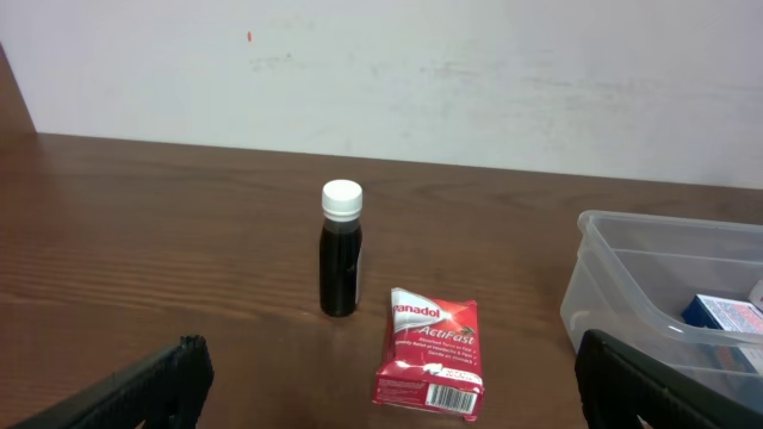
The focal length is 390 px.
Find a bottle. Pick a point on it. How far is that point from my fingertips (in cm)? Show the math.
Where the fingertips would meet: at (380, 352), depth ≈ 9.5 cm
Bottle: at (342, 191), depth ≈ 28.1 cm
Forward = object depth - fingertip depth = 28.1 - 9.5 = 18.6 cm
Right of the fingertips ≈ -2.9 cm
Down from the fingertips ≈ -5.1 cm
Distance = sqrt(forward^2 + right^2 + down^2) = sqrt(18.6^2 + (-2.9)^2 + (-5.1)^2) = 19.5 cm
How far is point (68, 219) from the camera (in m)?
0.414
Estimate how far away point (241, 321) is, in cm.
31.5
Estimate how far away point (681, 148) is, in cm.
58.0
